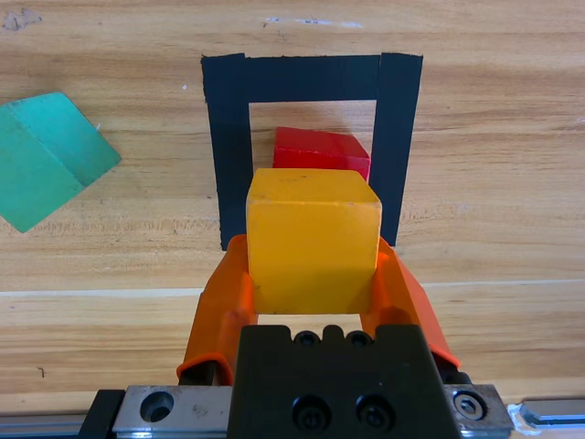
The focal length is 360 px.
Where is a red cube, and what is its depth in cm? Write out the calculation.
Pixel: (320, 151)
Edge pixels: (275, 146), (369, 159)
Span in the image = sqrt((369 - 275)**2 + (159 - 146)**2) = 95 px
Physical span ~ 3.9 cm
Depth = focal length * physical span / span in the image = 360 * 3.9 / 95 = 14.8 cm
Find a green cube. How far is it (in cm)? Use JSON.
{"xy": [46, 168], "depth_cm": 14.4}
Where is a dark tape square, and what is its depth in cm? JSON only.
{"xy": [229, 137], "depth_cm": 18.1}
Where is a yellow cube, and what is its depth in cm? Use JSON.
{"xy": [313, 238], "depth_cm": 11.5}
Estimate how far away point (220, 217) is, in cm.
20.1
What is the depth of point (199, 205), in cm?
19.7
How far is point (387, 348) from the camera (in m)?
0.077
